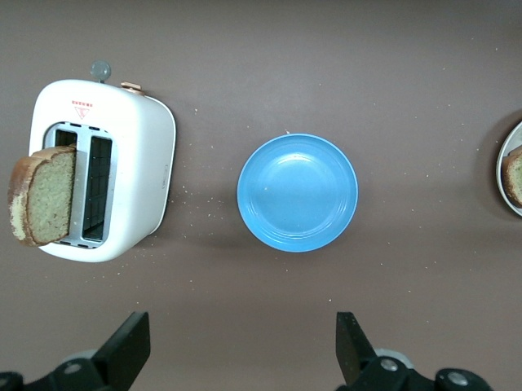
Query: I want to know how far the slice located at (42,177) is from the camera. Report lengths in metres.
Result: 0.323
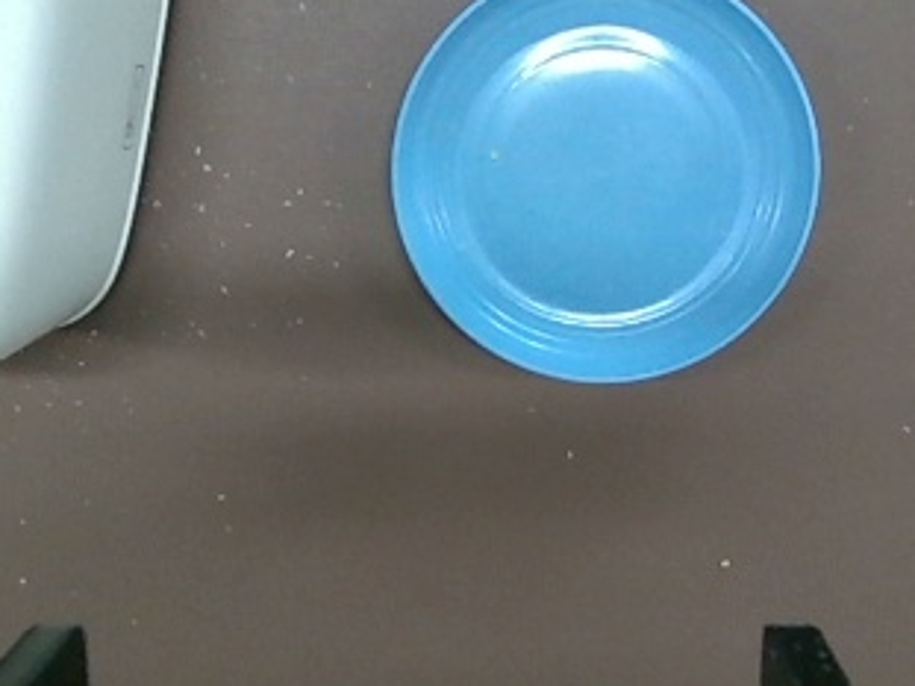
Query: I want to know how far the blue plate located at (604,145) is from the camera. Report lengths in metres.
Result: 0.542
